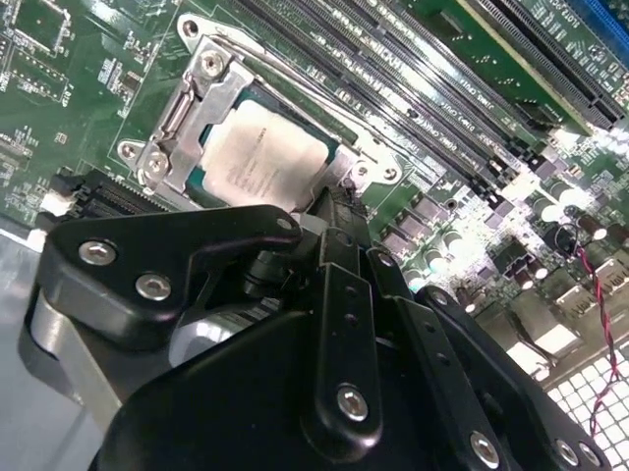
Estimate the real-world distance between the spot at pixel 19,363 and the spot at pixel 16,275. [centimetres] 4.2
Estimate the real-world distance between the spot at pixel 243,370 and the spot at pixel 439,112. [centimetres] 12.5
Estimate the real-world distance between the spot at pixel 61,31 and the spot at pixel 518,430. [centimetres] 18.7
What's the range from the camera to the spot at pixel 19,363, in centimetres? 13.9
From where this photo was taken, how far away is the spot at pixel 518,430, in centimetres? 8.6
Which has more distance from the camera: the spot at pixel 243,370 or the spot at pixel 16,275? spot at pixel 16,275
